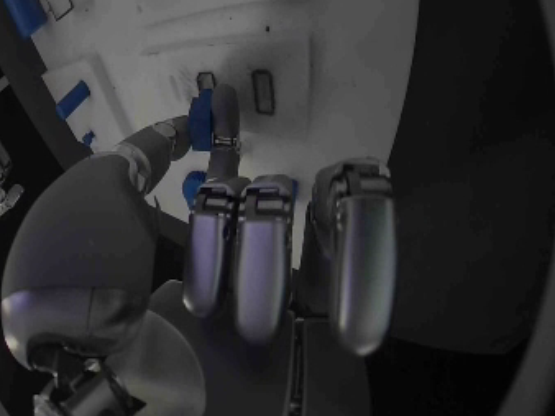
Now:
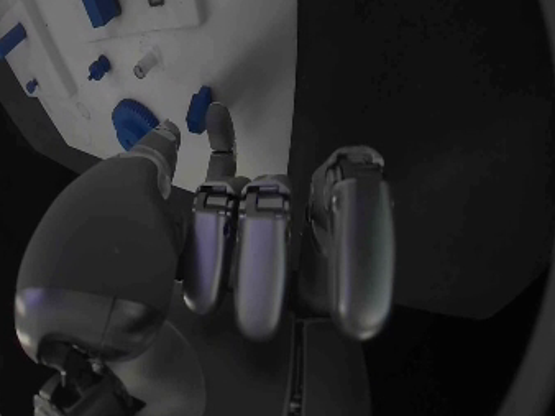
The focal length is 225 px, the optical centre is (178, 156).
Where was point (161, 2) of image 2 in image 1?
[271, 113]
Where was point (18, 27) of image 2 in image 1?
[81, 85]
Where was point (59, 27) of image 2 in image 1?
[132, 94]
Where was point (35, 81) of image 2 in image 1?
[92, 133]
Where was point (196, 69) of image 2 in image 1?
[287, 167]
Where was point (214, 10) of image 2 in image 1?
[319, 127]
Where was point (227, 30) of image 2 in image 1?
[327, 144]
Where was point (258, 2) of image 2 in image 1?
[361, 129]
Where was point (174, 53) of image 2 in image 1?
[268, 150]
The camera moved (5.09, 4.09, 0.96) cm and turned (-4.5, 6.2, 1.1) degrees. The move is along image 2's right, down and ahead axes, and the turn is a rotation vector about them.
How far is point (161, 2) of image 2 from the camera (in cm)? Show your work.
In image 1: (271, 113)
Lens distortion: too large to triangulate
Depth by eye ≈ 11.9 cm
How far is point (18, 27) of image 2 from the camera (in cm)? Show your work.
In image 1: (81, 85)
Lens distortion: too large to triangulate
Depth by eye ≈ 19.8 cm
